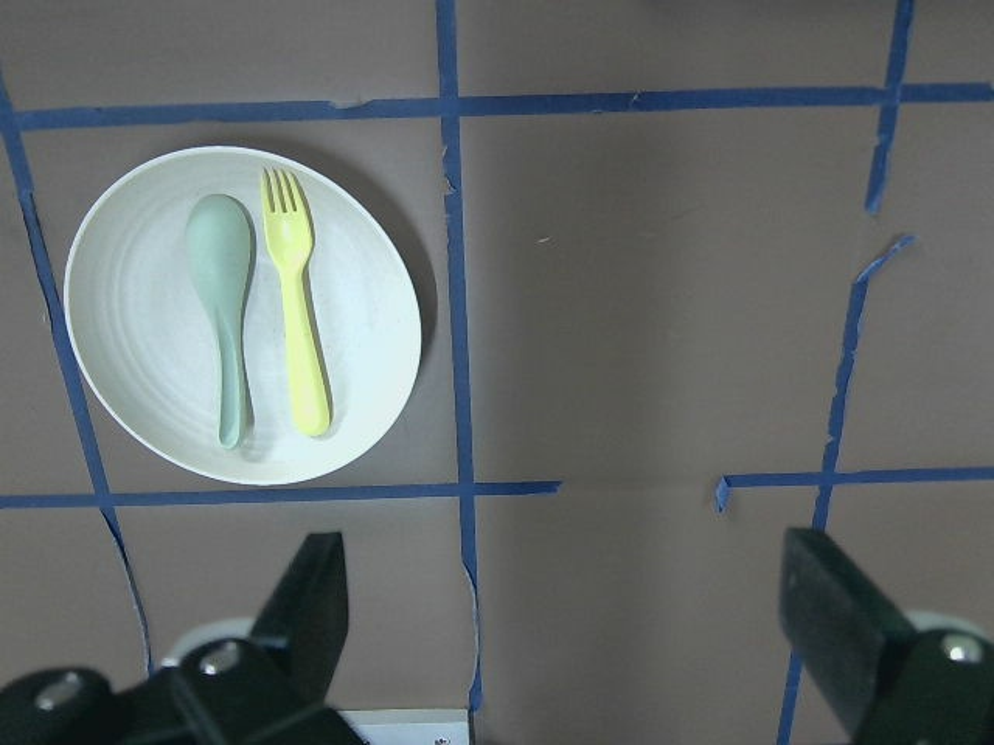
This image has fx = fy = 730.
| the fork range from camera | 421mm |
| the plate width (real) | 199mm |
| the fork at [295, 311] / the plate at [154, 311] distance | 86mm |
